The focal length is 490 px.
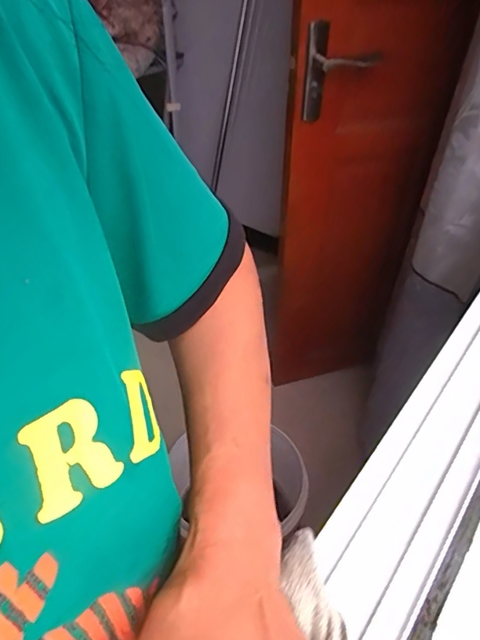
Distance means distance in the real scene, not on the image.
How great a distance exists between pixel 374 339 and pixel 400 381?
16.3 cm

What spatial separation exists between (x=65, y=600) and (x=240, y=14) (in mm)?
1767

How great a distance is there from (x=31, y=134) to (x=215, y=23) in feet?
5.622

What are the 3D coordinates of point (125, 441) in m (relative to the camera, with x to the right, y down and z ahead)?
(-0.053, 0.056, 0.226)

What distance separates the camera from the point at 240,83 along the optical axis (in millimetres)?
1722

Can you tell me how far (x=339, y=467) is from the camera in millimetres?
1625

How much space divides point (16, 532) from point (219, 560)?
0.111 meters

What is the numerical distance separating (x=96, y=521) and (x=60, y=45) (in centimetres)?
20.4

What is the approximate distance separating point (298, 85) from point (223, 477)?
2.979 feet

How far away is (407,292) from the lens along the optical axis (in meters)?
1.051

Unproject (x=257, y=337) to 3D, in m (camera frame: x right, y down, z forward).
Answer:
(0.013, 0.013, 0.353)

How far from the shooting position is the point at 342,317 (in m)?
1.347

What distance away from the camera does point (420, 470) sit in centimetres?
57.8

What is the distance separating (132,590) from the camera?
25.7cm

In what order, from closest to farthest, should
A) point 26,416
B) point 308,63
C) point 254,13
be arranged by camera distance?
point 26,416 → point 308,63 → point 254,13

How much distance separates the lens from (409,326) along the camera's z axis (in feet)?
3.749

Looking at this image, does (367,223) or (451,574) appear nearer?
(451,574)

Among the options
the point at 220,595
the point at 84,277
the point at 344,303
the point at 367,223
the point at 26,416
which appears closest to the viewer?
the point at 26,416

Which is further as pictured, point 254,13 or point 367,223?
point 254,13

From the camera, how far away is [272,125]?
1.731 meters

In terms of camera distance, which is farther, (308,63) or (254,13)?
(254,13)

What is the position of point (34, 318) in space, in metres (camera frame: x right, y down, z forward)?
(-0.078, 0.000, 0.187)

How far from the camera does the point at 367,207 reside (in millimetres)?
1156
